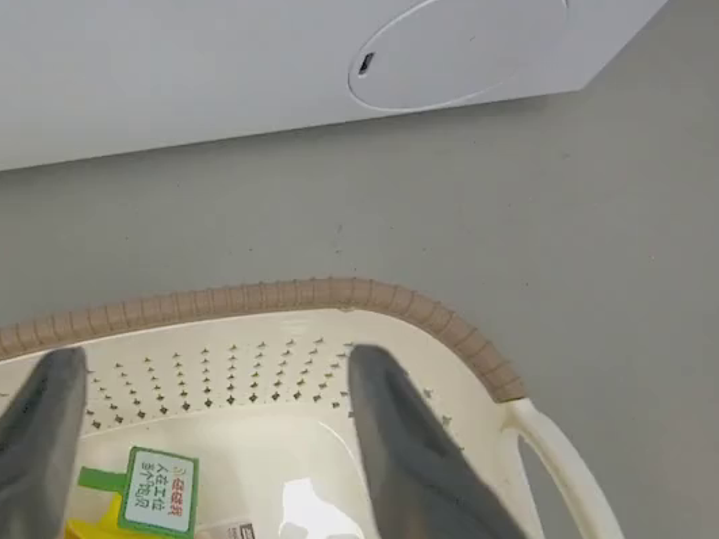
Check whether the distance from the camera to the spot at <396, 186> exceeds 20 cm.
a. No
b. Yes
b.
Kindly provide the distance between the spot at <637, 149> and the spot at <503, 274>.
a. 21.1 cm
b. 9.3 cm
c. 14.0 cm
c.
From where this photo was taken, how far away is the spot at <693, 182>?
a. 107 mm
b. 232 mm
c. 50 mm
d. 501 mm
d.
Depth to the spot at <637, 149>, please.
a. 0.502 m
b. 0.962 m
a.
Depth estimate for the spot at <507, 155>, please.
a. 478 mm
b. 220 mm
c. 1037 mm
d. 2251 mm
a.
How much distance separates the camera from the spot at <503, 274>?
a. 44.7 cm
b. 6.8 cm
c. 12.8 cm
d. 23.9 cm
a.
